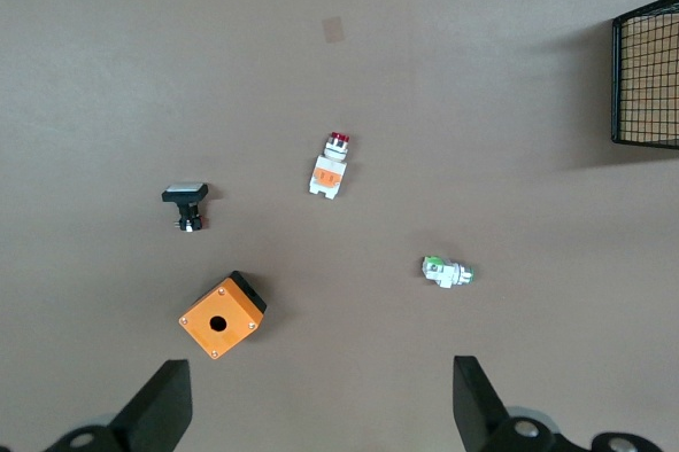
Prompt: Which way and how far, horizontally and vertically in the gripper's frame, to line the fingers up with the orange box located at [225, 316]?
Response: Left 15.1 centimeters / down 11.9 centimeters.

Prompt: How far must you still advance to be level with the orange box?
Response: Roughly 38.8 centimeters.

